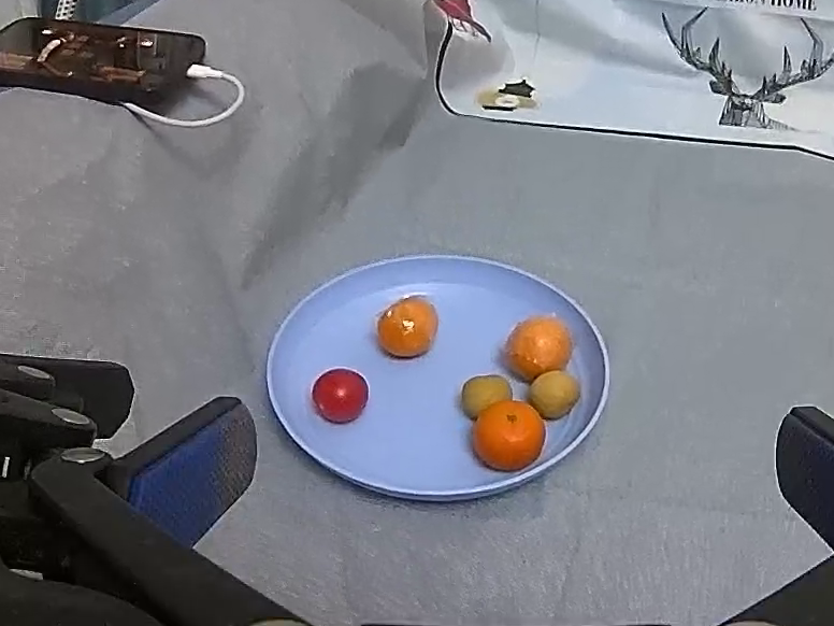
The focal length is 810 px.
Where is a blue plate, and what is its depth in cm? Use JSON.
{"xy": [407, 446], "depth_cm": 43.7}
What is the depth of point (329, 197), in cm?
59.7
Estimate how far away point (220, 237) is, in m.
0.487
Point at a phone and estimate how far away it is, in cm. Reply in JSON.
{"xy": [73, 58], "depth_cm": 46.3}
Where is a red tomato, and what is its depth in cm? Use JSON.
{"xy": [342, 393], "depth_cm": 44.2}
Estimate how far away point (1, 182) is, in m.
0.377
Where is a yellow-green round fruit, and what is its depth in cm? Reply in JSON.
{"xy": [557, 388], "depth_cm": 45.5}
